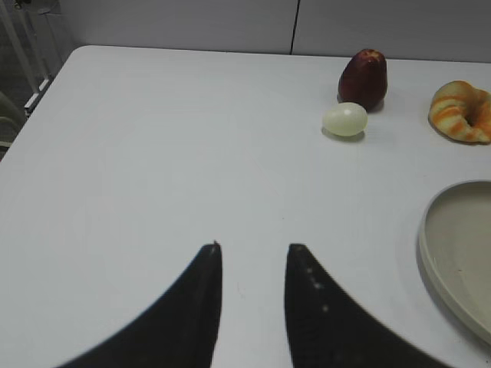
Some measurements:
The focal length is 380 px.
Swinging the camera right or left would put the fruit @ (x=364, y=79) closer to the centre of view. Which is it? Right.
Would the fruit @ (x=364, y=79) have to move rightward in the picture to reach its centre? No.
Would the egg @ (x=344, y=119) mostly fit inside a crop of the image's left half? No.
